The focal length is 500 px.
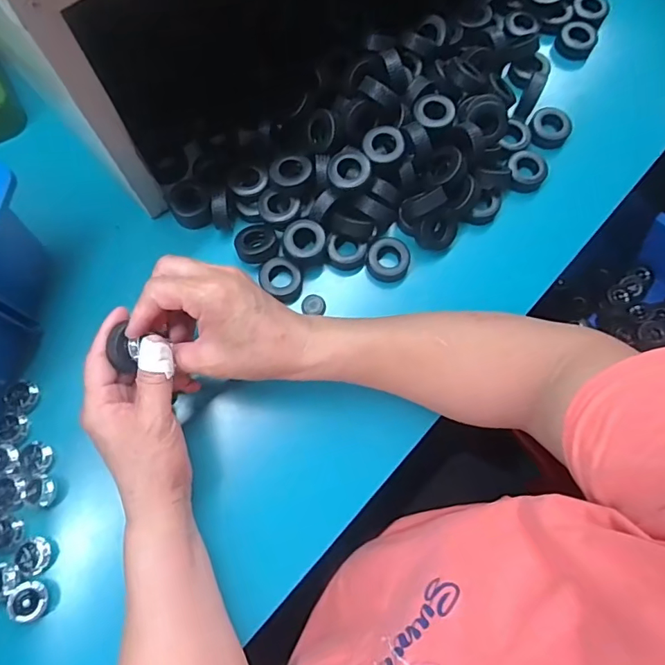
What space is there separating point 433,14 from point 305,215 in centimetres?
26.1

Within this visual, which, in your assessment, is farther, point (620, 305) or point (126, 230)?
point (620, 305)

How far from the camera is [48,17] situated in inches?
9.63

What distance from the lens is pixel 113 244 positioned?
454 millimetres

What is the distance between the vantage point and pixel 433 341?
360 mm

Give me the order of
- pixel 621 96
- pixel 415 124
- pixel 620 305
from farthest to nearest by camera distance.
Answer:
pixel 620 305 > pixel 621 96 > pixel 415 124

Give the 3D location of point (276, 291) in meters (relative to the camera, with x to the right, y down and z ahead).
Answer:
(-0.051, -0.037, 0.429)

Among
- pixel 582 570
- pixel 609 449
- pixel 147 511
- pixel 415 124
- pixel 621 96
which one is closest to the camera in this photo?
pixel 582 570

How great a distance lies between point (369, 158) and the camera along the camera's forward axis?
16.77 inches

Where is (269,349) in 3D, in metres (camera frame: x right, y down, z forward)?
(-0.044, 0.010, 0.336)

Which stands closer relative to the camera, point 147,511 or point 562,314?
point 147,511

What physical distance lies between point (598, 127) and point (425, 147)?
0.334 meters

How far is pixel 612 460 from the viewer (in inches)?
11.44

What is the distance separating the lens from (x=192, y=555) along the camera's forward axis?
343mm

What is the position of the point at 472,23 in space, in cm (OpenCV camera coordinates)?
(14.9, -33.5, 52.4)

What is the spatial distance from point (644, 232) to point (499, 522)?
0.636m

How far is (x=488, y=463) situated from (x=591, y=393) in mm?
208

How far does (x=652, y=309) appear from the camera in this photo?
0.764 m

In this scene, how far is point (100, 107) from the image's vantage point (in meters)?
0.315

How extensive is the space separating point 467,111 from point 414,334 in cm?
24.0

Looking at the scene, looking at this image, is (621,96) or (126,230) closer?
(126,230)

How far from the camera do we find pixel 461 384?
1.209 feet

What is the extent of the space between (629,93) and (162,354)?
2.051 feet
